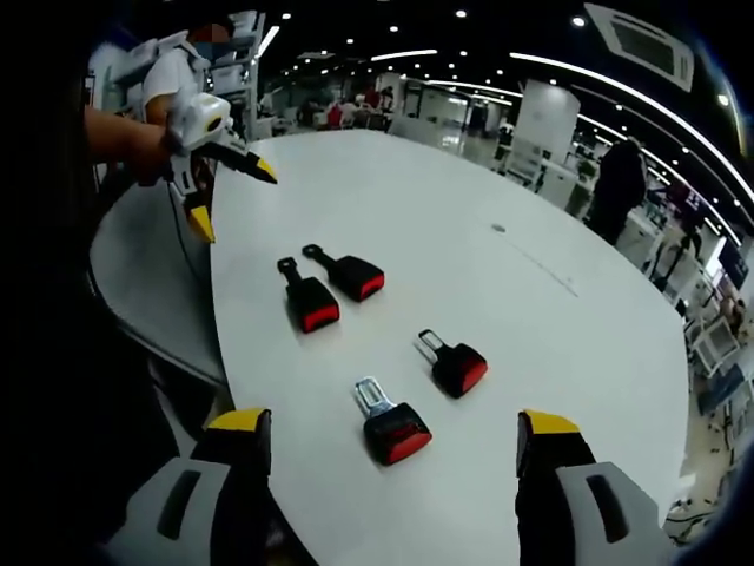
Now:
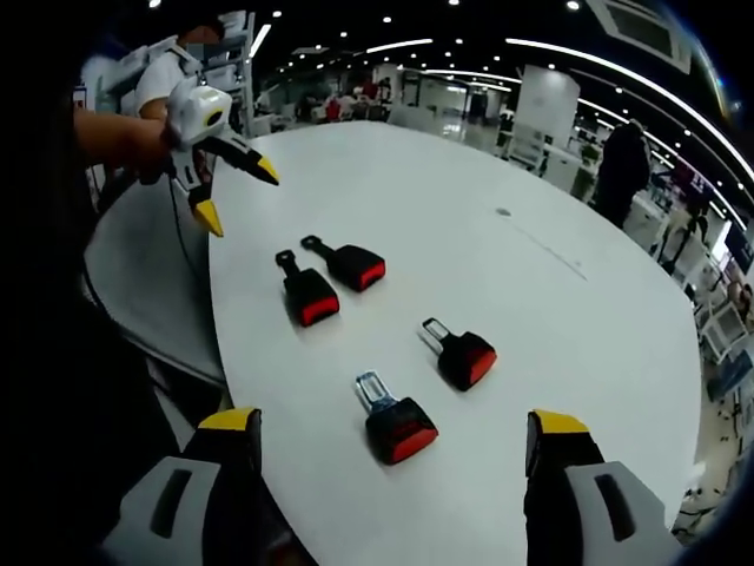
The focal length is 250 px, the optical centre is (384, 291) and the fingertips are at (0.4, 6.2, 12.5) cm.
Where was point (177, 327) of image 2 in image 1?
[176, 324]
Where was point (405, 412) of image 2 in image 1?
[401, 416]
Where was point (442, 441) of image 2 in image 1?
[435, 445]
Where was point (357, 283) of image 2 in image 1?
[357, 293]
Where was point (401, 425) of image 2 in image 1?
[397, 428]
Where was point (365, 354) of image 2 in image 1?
[364, 361]
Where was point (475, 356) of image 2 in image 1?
[468, 366]
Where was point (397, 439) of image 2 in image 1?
[393, 441]
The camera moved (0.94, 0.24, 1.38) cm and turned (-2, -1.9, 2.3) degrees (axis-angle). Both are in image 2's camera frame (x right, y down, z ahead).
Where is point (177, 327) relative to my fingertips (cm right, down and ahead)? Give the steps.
Same point in image 1: (176, 324)
Lens distortion: too large to triangulate
Depth ≈ 20.7 cm
Right of the camera ≈ -23.2 cm
Down from the camera ≈ 4.0 cm
Offset = (right, down, depth) - fingertips = (-23.2, 4.0, 20.7) - (0.4, 6.2, 12.5) = (-23.6, -2.2, 8.2) cm
If I closed now, would that point be between the fingertips? no
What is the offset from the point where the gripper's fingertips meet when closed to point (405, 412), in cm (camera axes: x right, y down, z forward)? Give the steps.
Same point in image 1: (401, 416)
Lens distortion: small
Without the rotation = (401, 416) rotated by (2, 1.9, -2.3) degrees = (414, 405)
Shift in x = 414 - 405 = 9 px, too small to triangulate
Depth ≈ 19.2 cm
Right of the camera ≈ 1.8 cm
Down from the camera ≈ 10.1 cm
Offset = (right, down, depth) - fingertips = (1.8, 10.1, 19.2) - (0.4, 6.2, 12.5) = (1.4, 3.9, 6.7) cm
If I closed now, would that point be between the fingertips? no
